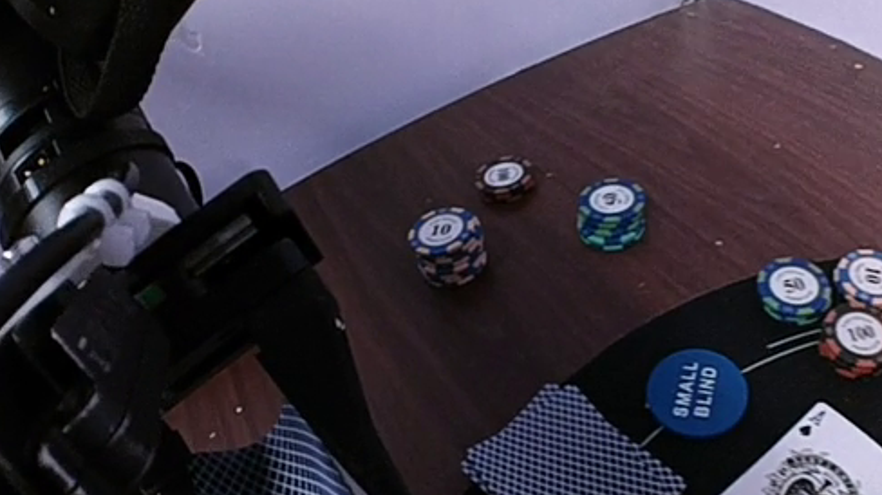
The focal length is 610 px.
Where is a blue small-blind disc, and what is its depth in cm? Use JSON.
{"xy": [698, 392], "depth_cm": 27.8}
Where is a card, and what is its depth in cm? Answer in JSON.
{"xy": [823, 488], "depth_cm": 23.5}
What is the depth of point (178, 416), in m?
0.339
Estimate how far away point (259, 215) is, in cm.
13.4
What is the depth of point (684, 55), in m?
0.496
